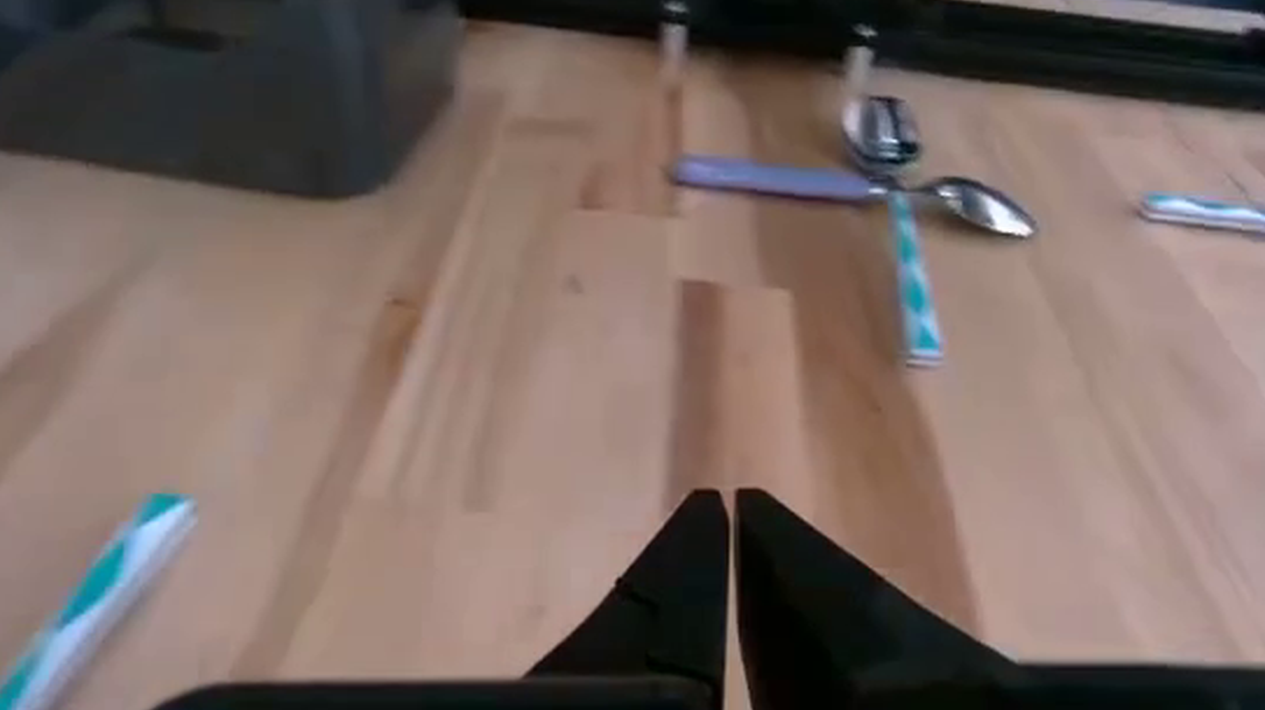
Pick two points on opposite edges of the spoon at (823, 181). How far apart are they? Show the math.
True size ≈ 15.9 cm
Edge pixels: (678, 158), (1026, 213)
Apparent size = √((1026 - 678)² + (213 - 158)²) = 352 px
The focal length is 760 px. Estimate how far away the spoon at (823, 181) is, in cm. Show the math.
Distance = focal length × true size / apparent size = 760 × 15.9 / 352 = 34.3 cm
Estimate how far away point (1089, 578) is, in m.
0.218
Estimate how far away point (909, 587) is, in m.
0.210
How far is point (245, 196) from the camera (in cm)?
30.4
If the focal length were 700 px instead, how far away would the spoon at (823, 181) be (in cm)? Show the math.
Distance = focal length × true size / apparent size = 700 × 15.9 / 352 = 31.6 cm
